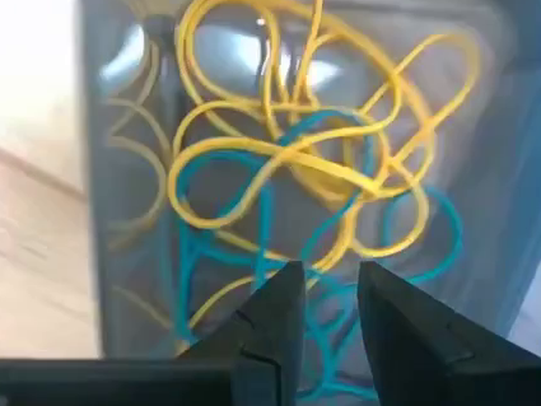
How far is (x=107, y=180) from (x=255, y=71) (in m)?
0.060

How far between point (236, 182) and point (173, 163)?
0.023 m

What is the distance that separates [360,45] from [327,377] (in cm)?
14.3

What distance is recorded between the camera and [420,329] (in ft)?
0.221

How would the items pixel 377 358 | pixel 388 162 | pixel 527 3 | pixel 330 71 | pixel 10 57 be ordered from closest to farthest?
pixel 377 358
pixel 10 57
pixel 330 71
pixel 388 162
pixel 527 3

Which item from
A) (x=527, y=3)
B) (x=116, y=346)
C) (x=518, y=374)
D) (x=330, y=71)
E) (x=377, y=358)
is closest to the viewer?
(x=518, y=374)

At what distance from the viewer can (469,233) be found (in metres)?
0.210

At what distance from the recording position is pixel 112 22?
0.388 ft

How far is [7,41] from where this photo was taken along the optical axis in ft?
0.351

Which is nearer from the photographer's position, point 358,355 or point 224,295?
point 224,295

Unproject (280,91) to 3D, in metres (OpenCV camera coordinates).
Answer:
(0.004, -0.040, 0.148)

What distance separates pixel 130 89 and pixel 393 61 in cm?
10.9

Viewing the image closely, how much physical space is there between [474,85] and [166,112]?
0.509ft

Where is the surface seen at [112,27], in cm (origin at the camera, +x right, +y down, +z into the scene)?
(-4.4, -4.9, 11.8)

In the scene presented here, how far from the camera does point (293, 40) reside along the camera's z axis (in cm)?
14.8

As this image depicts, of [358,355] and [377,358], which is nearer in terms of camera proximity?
[377,358]

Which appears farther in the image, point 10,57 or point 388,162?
point 388,162

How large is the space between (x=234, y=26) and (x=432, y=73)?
3.88 inches

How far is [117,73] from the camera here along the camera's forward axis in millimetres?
121

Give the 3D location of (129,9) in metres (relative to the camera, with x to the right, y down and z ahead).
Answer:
(-0.040, -0.055, 0.120)

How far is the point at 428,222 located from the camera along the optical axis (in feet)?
0.644

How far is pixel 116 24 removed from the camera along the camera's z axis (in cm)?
11.9

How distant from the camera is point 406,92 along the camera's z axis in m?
0.179
